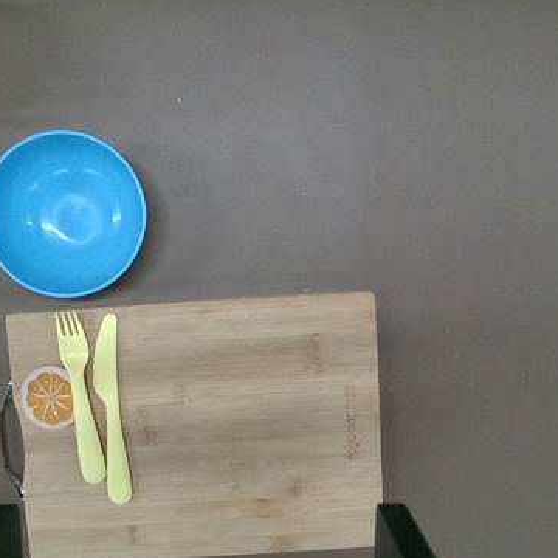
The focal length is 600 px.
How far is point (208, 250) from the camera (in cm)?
54.1
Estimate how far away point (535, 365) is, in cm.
55.0
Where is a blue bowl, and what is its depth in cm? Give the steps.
Position in the image: (62, 197)
Opposite edges: (64, 130), (64, 296)
Span in pixels = 296 - 130 = 166 px
Physical span ≈ 13.6 cm
Depth = focal length × physical span / span in pixels = 600 × 13.6 / 166 = 49.2 cm
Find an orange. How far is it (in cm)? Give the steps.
Position in the image: (44, 396)
Opposite edges: (47, 366), (47, 428)
Span in pixels = 428 - 366 = 62 px
Physical span ≈ 5.7 cm
Depth = focal length × physical span / span in pixels = 600 × 5.7 / 62 = 55.2 cm
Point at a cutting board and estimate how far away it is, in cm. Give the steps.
Position in the image: (251, 400)
Opposite edges: (23, 438), (378, 419)
Span in pixels = √((378 - 23)² + (438 - 419)²) = 356 px
Physical span ≈ 32.2 cm
Depth = focal length × physical span / span in pixels = 600 × 32.2 / 356 = 54.3 cm
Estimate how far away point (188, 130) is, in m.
0.531
